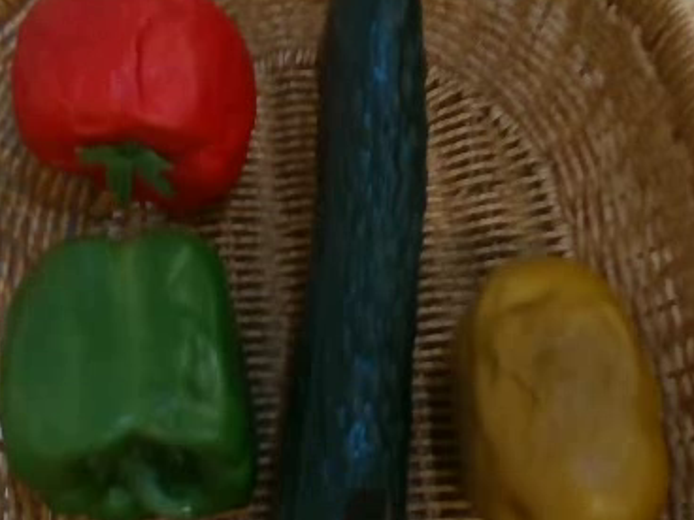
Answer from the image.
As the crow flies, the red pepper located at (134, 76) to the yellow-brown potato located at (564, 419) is 17.2 centimeters.
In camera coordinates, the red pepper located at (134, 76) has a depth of 36.7 centimeters.
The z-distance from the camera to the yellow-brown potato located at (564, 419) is 30.3 centimeters.
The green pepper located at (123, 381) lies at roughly 31.8 centimeters from the camera.
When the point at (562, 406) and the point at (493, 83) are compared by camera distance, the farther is the point at (493, 83).
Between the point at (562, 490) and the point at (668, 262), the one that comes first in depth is the point at (562, 490).
